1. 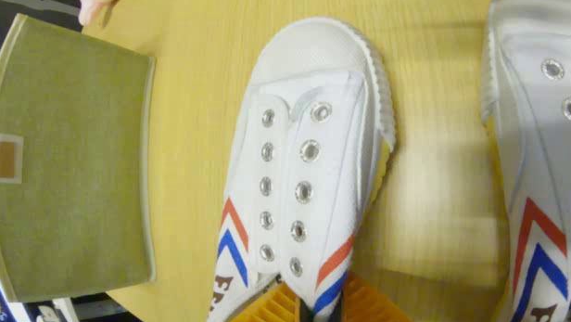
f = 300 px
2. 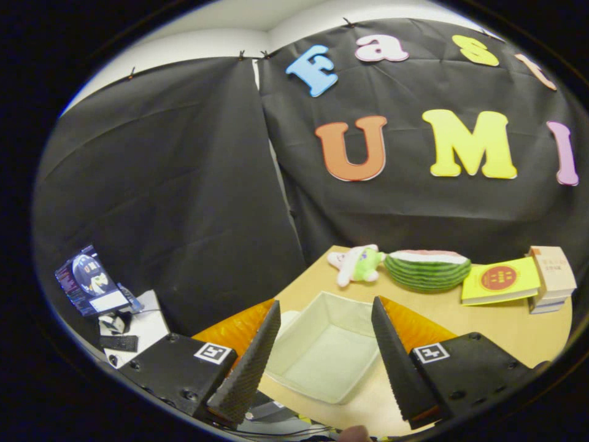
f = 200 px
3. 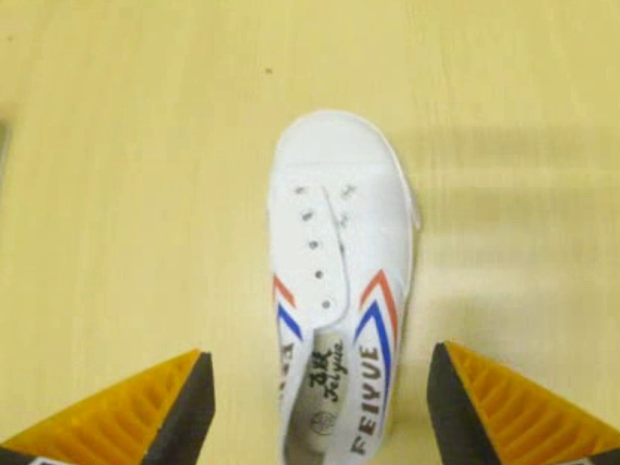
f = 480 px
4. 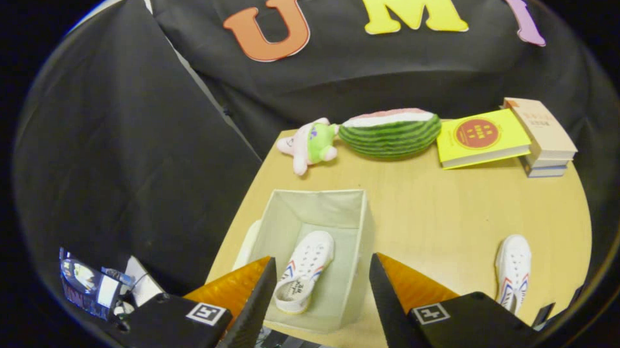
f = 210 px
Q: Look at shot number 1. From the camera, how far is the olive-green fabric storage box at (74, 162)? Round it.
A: 21 cm
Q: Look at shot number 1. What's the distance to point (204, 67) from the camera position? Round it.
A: 25 cm
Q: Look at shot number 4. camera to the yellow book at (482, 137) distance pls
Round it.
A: 41 cm
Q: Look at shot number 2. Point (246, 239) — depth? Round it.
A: 100 cm
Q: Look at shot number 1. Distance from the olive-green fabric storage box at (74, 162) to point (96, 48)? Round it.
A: 12 cm
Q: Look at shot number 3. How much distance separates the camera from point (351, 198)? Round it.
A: 26 cm
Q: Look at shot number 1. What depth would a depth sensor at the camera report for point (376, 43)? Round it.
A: 17 cm
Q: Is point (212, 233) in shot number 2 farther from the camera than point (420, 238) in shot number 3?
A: yes
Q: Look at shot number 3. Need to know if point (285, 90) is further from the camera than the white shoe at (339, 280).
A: yes
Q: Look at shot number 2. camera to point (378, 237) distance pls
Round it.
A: 82 cm
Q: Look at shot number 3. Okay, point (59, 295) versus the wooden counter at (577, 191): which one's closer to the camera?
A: the wooden counter at (577, 191)
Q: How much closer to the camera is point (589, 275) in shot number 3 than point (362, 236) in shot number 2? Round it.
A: 60 cm
